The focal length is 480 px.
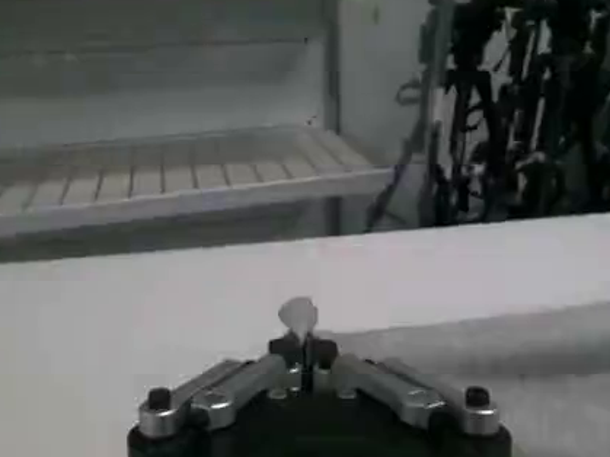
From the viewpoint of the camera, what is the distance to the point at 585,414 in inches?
12.16

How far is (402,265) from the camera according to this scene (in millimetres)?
480

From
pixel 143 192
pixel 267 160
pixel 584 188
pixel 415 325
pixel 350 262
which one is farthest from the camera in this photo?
pixel 584 188

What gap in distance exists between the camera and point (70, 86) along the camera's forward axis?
3.370 feet

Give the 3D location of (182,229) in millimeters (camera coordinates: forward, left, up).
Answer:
(1188, 308, -2)

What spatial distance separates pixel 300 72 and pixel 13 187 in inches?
27.02

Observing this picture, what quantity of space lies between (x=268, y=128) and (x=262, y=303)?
829 mm

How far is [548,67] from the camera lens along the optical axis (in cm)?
113.6

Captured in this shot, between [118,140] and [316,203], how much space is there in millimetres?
515

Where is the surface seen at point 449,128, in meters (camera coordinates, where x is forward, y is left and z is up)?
(1.107, -0.322, 0.225)

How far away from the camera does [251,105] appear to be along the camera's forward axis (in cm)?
116.6

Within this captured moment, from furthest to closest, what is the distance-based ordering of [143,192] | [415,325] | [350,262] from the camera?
[143,192] > [350,262] > [415,325]

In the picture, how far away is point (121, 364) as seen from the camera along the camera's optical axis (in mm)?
342

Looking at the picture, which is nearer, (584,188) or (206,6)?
(206,6)

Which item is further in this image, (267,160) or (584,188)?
(584,188)

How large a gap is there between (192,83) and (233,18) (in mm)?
173

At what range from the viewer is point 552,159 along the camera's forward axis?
46.71 inches

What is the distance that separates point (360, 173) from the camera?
0.894 metres

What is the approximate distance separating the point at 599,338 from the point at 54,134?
3.551ft

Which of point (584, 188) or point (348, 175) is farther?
point (584, 188)

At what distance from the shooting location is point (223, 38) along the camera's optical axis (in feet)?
3.565

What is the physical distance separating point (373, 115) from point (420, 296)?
84.2cm

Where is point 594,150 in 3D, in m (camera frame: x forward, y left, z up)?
(1.303, -0.755, 0.204)
